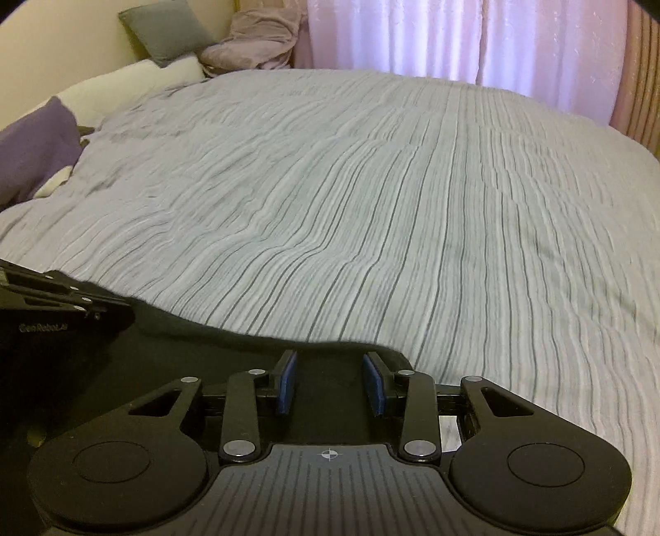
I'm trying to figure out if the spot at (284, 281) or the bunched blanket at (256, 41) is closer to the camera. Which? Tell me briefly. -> Should be the spot at (284, 281).
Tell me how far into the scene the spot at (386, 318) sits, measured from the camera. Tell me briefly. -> It's roughly 19.7 centimetres from the lens.
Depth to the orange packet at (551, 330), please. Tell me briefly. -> I don't see the orange packet anywhere in the frame.
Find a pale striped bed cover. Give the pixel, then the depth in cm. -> (412, 205), 29.3 centimetres
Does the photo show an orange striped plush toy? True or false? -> false
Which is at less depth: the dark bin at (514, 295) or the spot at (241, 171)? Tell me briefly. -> There isn't a dark bin in this view.
